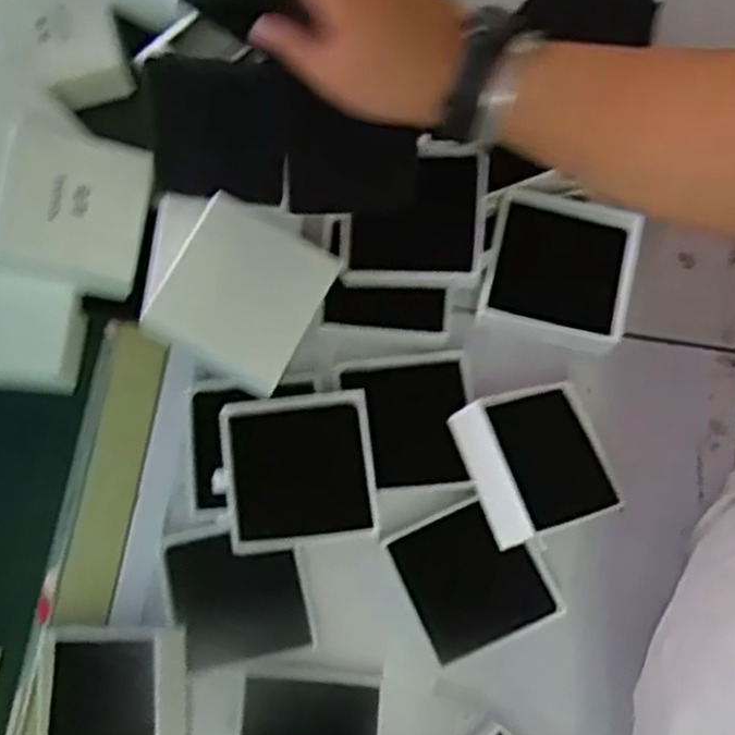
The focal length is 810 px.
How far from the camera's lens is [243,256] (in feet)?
1.645

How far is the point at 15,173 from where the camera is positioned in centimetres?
51.7

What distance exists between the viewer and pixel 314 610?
49.2cm

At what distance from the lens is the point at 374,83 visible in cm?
40.9

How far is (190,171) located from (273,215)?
0.072 metres

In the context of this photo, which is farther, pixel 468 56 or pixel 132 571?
pixel 132 571

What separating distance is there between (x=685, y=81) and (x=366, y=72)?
0.500ft

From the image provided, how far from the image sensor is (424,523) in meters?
0.507

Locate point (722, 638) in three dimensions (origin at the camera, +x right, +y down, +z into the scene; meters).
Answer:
(0.124, 0.095, 0.283)

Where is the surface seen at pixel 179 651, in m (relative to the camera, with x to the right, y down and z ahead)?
(-0.113, 0.171, 0.469)

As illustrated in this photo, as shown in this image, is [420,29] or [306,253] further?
[306,253]

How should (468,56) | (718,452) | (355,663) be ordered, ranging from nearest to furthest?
(468,56), (355,663), (718,452)

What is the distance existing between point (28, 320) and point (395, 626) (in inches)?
12.53

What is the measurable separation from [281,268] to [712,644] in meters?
0.325

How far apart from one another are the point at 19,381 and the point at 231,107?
0.765 feet

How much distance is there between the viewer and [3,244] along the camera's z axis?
1.707 ft

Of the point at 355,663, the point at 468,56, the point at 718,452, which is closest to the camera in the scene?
the point at 468,56

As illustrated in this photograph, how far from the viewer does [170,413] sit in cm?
53.0

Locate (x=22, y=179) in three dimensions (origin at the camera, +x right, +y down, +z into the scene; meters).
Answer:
(-0.223, -0.121, 0.519)

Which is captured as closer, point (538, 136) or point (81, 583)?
point (538, 136)

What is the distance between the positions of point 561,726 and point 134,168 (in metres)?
0.460

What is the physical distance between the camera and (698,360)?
0.572 metres

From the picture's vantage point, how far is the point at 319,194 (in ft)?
1.734
